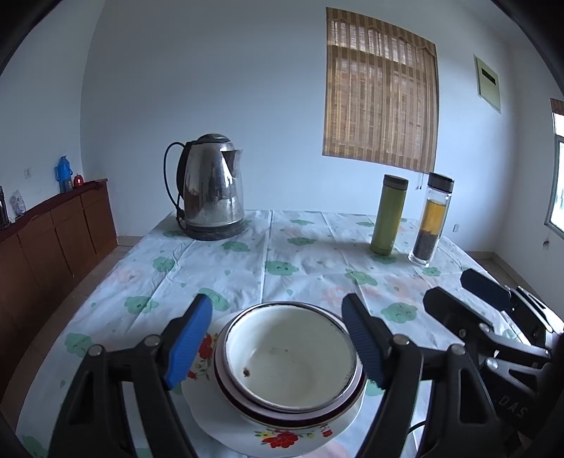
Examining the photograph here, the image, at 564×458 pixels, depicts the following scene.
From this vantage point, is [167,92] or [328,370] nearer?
[328,370]

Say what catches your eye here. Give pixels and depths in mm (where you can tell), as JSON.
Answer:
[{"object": "white enamel bowl", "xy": [289, 356], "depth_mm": 187}, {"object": "steel electric kettle", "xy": [212, 190], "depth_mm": 479}, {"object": "green flask", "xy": [388, 215], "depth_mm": 442}, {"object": "tablecloth", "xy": [300, 254], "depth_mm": 458}, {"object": "wooden sideboard", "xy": [53, 243]}, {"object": "glass tea bottle", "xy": [432, 218]}]

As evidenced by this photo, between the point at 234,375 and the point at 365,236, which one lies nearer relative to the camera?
the point at 234,375

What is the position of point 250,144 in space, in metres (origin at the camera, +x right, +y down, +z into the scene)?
(-0.206, -0.774, 1.598)

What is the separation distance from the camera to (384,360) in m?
0.065

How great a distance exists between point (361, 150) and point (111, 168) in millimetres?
2431

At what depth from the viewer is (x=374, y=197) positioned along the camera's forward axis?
5.858ft

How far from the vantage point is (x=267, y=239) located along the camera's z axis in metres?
0.518

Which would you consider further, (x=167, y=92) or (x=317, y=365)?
(x=167, y=92)

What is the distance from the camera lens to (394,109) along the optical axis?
4.740 feet

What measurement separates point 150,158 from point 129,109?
58.4 centimetres

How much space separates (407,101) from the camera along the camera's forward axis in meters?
1.391

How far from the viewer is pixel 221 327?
0.226 meters

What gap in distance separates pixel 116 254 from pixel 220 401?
7.718 feet

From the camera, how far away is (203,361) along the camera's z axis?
18.5cm

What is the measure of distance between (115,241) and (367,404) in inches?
103.27

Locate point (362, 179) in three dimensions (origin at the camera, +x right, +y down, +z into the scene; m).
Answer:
(0.754, -0.535, 1.722)

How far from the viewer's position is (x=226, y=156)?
45.2 centimetres
